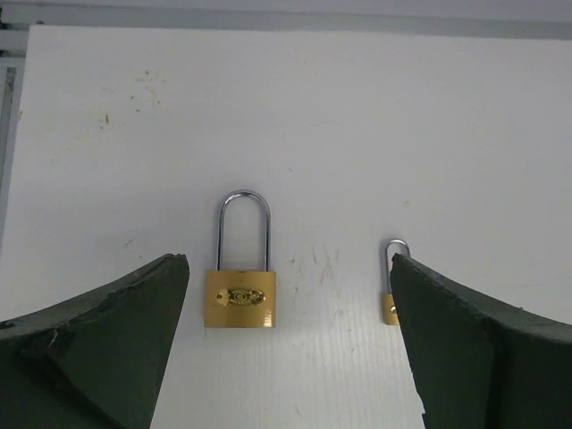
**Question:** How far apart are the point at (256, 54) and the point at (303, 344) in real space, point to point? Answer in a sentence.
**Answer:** Going straight from the point at (256, 54) to the point at (303, 344) covers 10.6 inches.

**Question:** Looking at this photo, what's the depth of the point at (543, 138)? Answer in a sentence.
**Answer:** The camera is separated from the point at (543, 138) by 13.5 inches.

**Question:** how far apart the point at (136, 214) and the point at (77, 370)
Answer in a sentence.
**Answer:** The actual distance between the point at (136, 214) and the point at (77, 370) is close to 9.5 inches.

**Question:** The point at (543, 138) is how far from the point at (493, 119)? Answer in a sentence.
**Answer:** The point at (493, 119) and the point at (543, 138) sit about 2.1 inches from each other.

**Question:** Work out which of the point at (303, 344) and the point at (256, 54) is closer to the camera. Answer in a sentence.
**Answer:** Comparing the point at (303, 344) and the point at (256, 54), the smaller distance from the camera belongs to the point at (303, 344).

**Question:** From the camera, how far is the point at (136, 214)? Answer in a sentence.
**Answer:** The point at (136, 214) appears at a camera distance of 11.8 inches.

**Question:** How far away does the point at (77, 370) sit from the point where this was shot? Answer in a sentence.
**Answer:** The estimated depth of the point at (77, 370) from the camera is 2.9 inches.

